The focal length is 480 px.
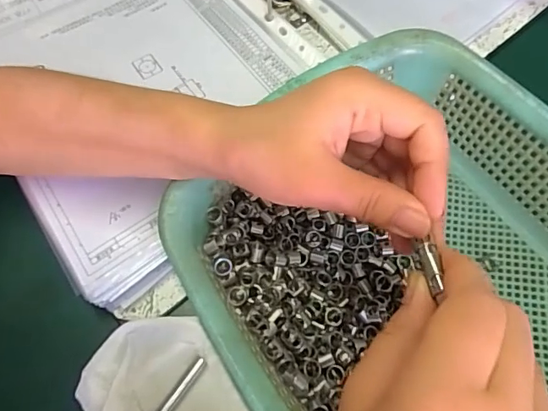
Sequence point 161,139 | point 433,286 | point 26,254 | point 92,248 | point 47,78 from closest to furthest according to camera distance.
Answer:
point 433,286 < point 161,139 < point 47,78 < point 92,248 < point 26,254

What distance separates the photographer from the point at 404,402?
0.167 meters

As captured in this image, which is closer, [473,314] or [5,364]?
[473,314]

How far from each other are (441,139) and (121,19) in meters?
0.308

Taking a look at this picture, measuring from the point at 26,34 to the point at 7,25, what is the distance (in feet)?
0.066

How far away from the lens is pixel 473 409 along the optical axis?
6.21 inches

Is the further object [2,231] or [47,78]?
[2,231]

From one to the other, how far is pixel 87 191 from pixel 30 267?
0.224ft

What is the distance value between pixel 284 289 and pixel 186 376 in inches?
3.03

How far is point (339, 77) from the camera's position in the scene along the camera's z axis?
210mm

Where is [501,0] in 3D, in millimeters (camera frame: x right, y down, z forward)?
(209, -189, 420)

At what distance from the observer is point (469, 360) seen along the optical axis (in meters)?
0.164

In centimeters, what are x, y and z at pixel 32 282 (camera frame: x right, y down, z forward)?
(-16.5, 5.0, 34.1)

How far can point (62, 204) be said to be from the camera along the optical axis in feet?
1.070

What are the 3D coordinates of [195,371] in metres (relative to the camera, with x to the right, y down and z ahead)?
(-0.046, 0.095, 0.300)

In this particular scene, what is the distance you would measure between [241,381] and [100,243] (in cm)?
13.8

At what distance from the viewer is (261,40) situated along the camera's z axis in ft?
1.250

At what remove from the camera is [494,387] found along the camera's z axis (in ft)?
0.531

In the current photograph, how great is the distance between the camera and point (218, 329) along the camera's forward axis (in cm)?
24.5

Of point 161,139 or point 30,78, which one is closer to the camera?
point 161,139

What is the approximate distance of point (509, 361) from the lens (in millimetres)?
168

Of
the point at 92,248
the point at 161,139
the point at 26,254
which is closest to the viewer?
the point at 161,139
